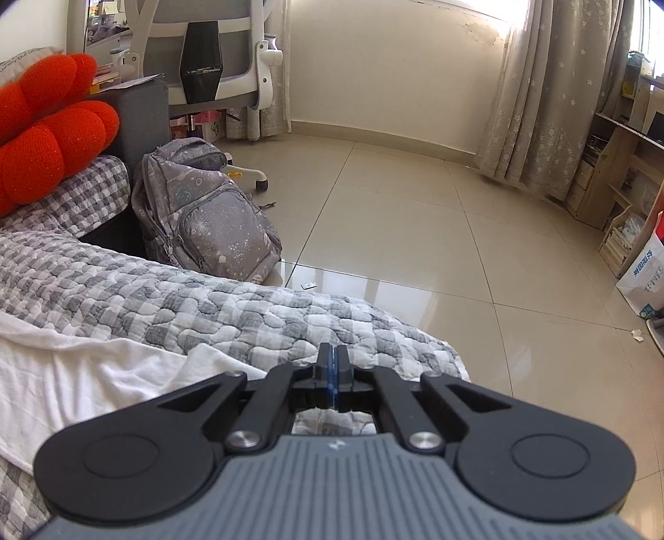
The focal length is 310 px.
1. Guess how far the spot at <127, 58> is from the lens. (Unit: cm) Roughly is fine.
58 centimeters.
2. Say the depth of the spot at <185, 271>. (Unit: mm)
264 millimeters.
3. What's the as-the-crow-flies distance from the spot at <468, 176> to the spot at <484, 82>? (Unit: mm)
640 millimeters.
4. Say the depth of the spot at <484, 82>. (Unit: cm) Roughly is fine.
147 centimeters.
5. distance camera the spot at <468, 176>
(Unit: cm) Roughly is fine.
165 centimeters.
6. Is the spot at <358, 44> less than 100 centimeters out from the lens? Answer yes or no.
No.
